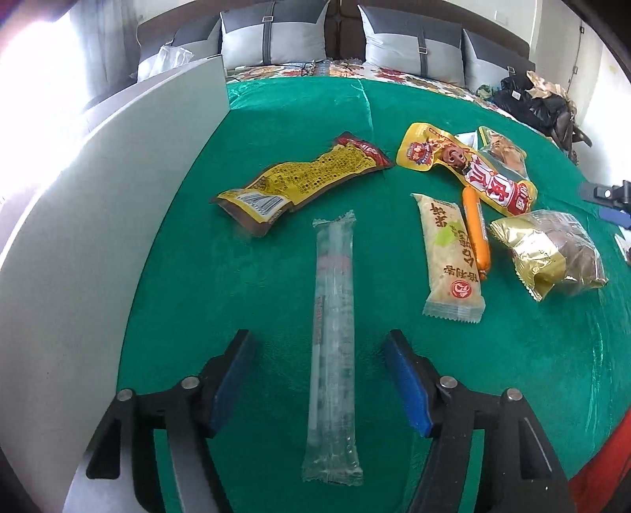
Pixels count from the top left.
Input: Out of the spot at column 434, row 414 and the spot at column 219, row 445, which is closer in? Use a full sentence.
Output: In the comparison between the spot at column 434, row 414 and the spot at column 219, row 445, the closer to the camera is the spot at column 434, row 414.
Input: Out of the spot at column 150, row 282 and the spot at column 233, row 383, which is closer in? Use a full sentence.
Output: In the comparison between the spot at column 150, row 282 and the spot at column 233, row 383, the closer to the camera is the spot at column 233, row 383.
Input: Out of the spot at column 338, row 312 and the spot at column 246, row 370, which is closer in? Use a full sentence.
Output: In the comparison between the spot at column 338, row 312 and the spot at column 246, row 370, the closer to the camera is the spot at column 246, row 370.
Input: what depth is the spot at column 294, row 425 at
Use a full sentence.
Output: From where the picture was taken, the spot at column 294, row 425 is about 3.8in away.
Input: how far apart the spot at column 233, row 383 and the spot at column 150, row 282
Use a full sentence.
Output: The spot at column 150, row 282 lies at a distance from the spot at column 233, row 383 of about 4.1in.
Input: What's the straight distance from the spot at column 294, row 425 over to the spot at column 219, row 445? Use a full sentence.
Output: distance from the spot at column 294, row 425 to the spot at column 219, row 445 is roughly 1.6in
Input: Measure the spot at column 246, row 370 to the spot at column 338, row 312, straight line. Use a full sentence.
Output: The vector from the spot at column 246, row 370 to the spot at column 338, row 312 has a length of 2.2in.
